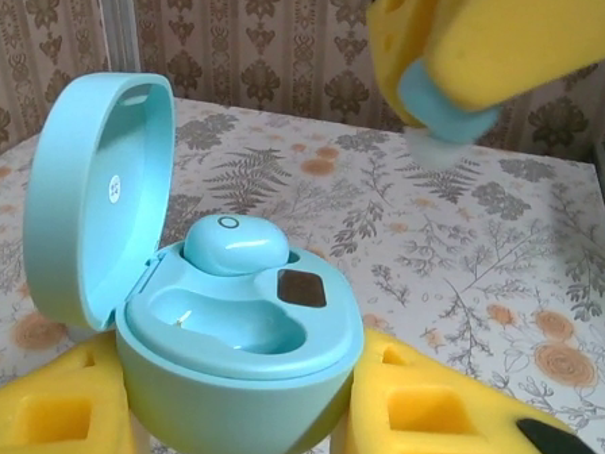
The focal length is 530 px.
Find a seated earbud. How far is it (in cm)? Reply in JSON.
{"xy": [224, 245], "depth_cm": 9.9}
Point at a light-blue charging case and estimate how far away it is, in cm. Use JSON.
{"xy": [239, 370], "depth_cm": 6.7}
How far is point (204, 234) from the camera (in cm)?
10.0
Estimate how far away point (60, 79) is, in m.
0.829
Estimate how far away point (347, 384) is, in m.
0.073
